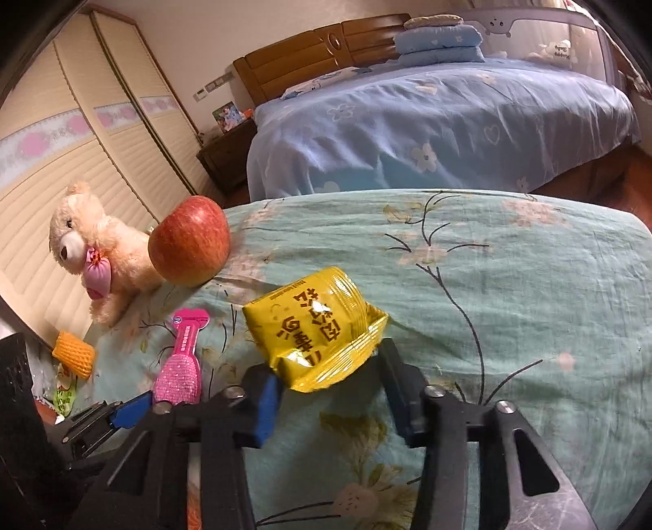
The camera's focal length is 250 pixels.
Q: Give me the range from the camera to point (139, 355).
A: 0.205 metres
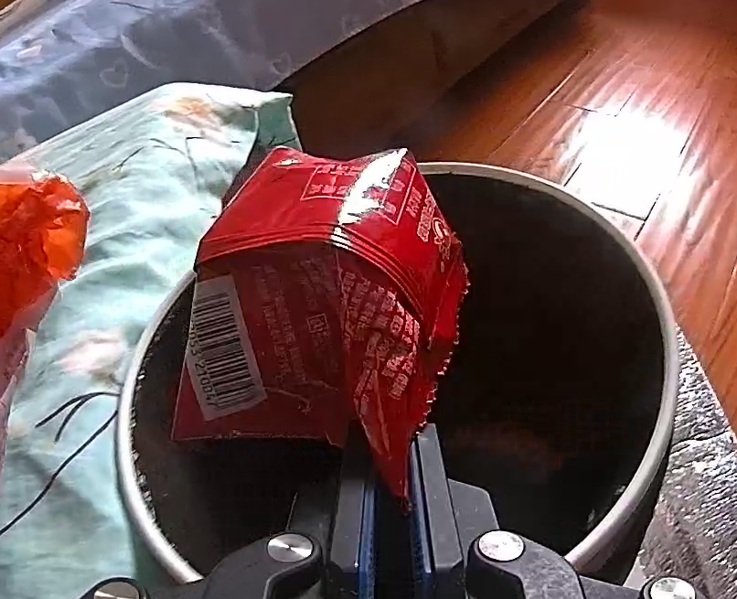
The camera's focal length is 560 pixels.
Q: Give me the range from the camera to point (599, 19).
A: 1.363 metres
